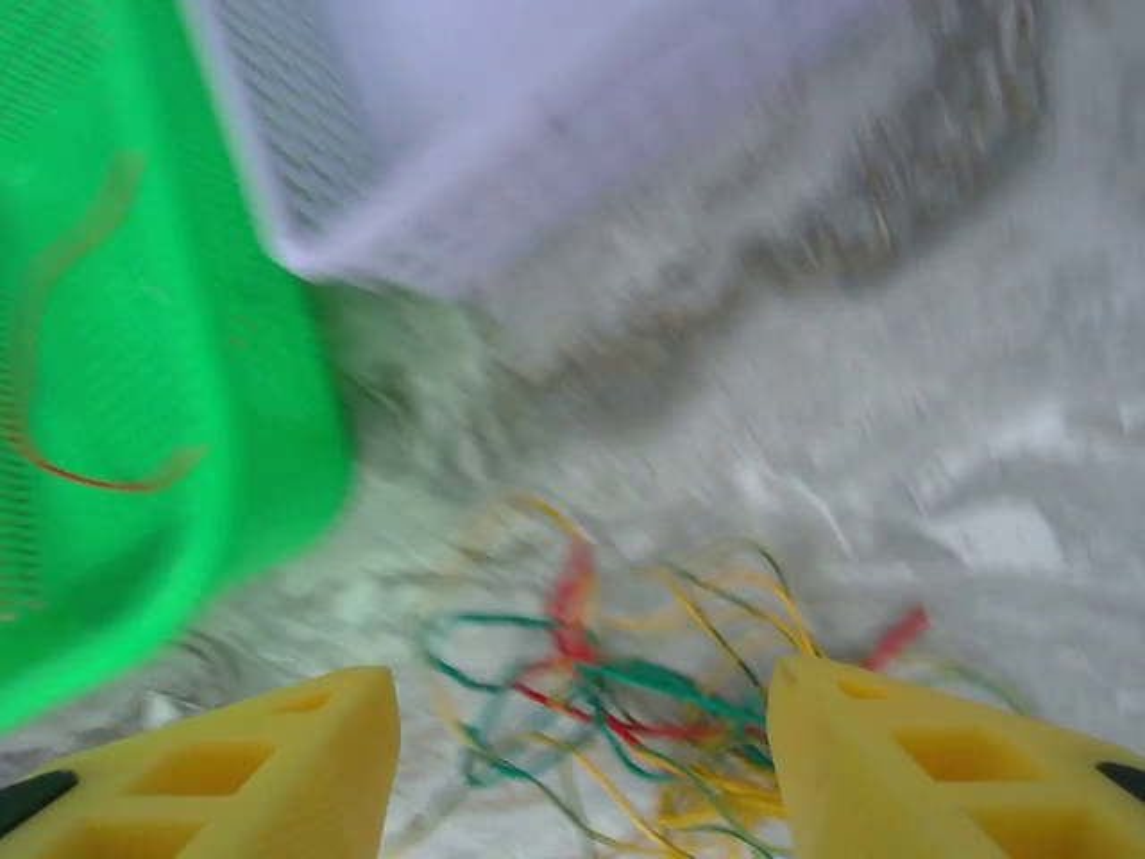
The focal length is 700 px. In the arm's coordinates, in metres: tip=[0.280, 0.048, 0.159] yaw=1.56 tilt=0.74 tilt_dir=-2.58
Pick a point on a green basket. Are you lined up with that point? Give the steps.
Green basket: at (237, 389)
Where the gripper would land if lowered straight down: (782, 605)
Offset right in the picture ≈ -0.136 m
Offset up in the picture ≈ 0.067 m
Picture right, in the arm's axes = (cos(yaw), sin(yaw)) = (cos(1.56), sin(1.56)) = (0.011, 1.000)
Picture up, in the arm's axes = (-sin(yaw), cos(yaw)) = (-1.000, 0.011)
Move = offset right × picture right + offset up × picture up = -0.136 × (0.011, 1.000) + 0.067 × (-1.000, 0.011) = (-0.068, -0.135) m
Target = tip + move = (0.280, 0.048) + (-0.068, -0.135) = (0.212, -0.087) m
Length of the move = √((-0.068)² + (-0.135)²) = 0.151 m
Lined up (within 0.02 m)? 0.151 ≥ 0.02, so no
